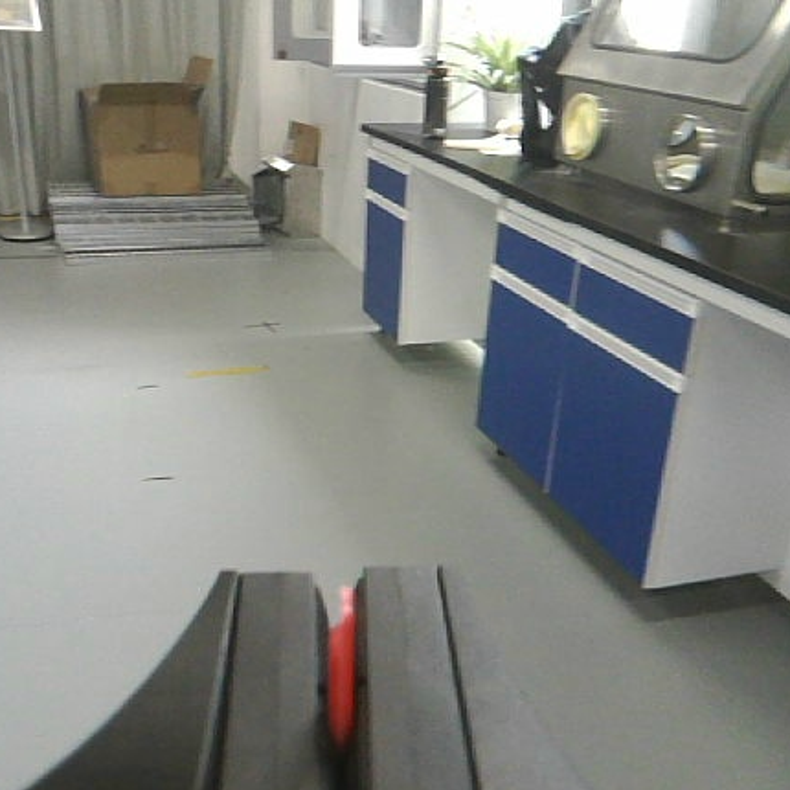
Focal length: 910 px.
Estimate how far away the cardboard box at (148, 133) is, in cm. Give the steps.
Physical size: about 51.6 cm
Edge pixels: (147, 83), (150, 193)
Apparent size = sqrt((150 - 147)^2 + (193 - 83)^2) = 110 px
Distance from the camera = focal length * physical size / apparent size = 910 * 51.6 / 110 = 426.9 cm
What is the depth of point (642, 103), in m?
1.900
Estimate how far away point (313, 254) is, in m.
4.364
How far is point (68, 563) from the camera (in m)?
1.906
